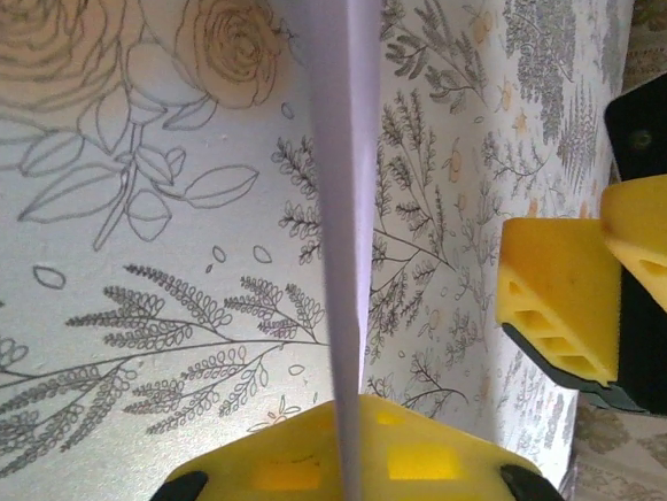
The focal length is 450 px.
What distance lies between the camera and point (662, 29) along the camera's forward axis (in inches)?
21.90

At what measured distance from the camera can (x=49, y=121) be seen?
2.92 inches

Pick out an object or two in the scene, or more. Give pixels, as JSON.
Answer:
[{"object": "thin strip", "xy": [341, 209]}]

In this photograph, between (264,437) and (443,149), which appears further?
(443,149)

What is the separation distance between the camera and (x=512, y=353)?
29.8cm

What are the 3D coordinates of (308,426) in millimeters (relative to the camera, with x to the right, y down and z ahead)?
(-4, 31, 78)

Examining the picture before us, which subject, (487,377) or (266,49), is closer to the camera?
(266,49)

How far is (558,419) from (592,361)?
38.8 cm

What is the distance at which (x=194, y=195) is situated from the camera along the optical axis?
0.317 ft

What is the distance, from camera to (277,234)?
11.7 cm

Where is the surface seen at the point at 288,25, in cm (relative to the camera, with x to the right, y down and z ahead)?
(-1.1, -5.6, 11.1)

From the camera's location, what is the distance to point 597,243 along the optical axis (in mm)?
148

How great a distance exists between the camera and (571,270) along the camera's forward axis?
5.46 inches

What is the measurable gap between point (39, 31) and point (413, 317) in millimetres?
149

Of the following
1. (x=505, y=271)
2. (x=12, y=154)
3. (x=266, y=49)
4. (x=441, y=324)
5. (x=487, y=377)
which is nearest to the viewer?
(x=12, y=154)

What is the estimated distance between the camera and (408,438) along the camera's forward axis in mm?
72

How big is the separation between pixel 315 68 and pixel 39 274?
8.3 cm

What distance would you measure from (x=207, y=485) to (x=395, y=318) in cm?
11.6
